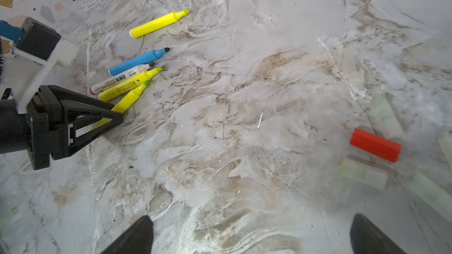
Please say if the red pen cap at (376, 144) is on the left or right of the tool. right
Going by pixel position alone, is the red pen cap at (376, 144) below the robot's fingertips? no
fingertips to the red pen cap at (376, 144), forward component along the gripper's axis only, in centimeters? 8.7
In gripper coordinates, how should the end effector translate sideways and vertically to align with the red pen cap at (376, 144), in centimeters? 11.0 to the right, then 2.4 down
